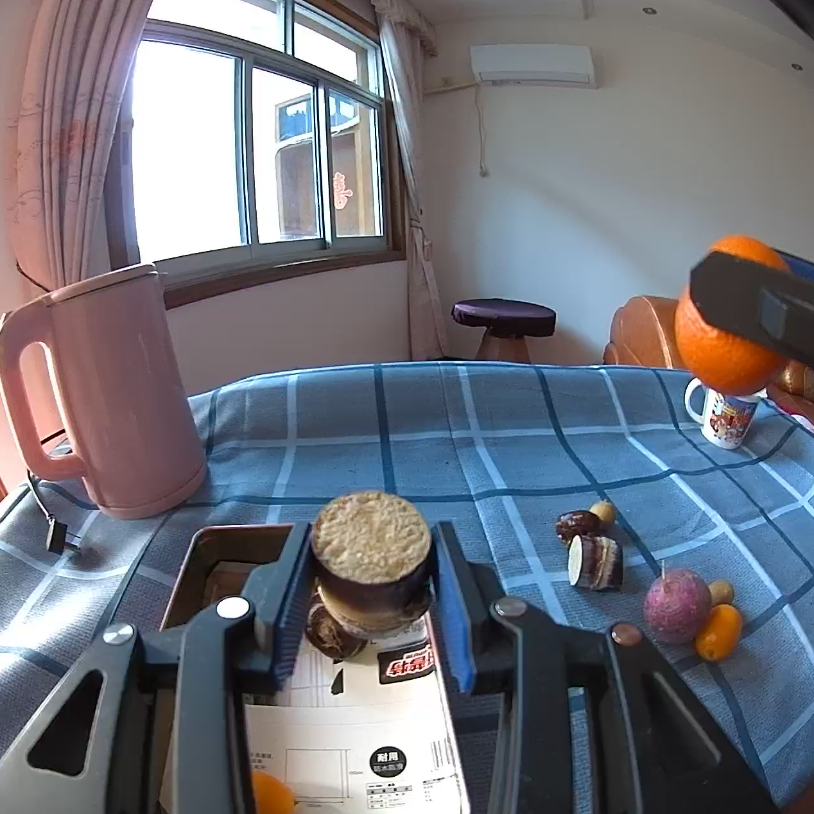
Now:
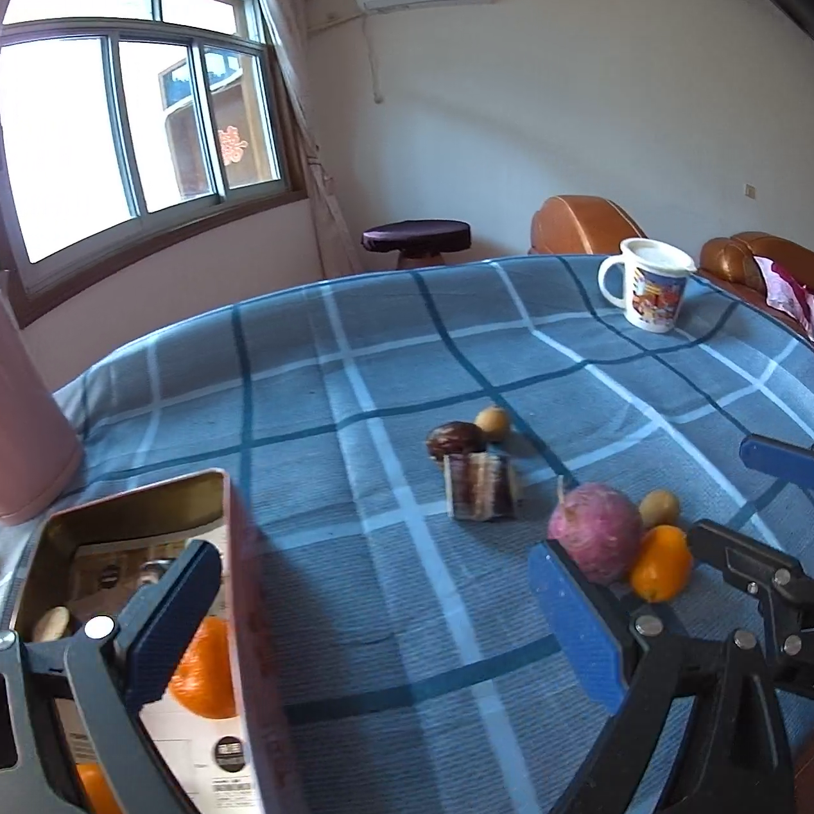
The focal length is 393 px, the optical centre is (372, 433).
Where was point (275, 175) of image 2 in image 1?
[378, 231]
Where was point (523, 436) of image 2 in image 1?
[622, 528]
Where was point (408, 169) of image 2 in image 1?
[503, 248]
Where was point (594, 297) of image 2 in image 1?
[679, 412]
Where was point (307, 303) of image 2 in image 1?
[445, 379]
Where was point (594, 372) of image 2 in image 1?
[676, 481]
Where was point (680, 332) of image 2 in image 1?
[745, 449]
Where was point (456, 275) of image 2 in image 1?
[570, 377]
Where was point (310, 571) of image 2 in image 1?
hidden
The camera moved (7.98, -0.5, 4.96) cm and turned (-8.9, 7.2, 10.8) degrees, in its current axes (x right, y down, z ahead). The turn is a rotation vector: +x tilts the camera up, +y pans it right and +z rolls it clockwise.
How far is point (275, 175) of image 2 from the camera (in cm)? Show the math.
Match in image 1: (378, 231)
Lens distortion: too large to triangulate
Depth by eye ≈ 185.5 cm
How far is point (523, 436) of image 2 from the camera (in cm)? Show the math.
Match in image 1: (622, 528)
Lens distortion: too large to triangulate
Depth by eye ≈ 27.1 cm
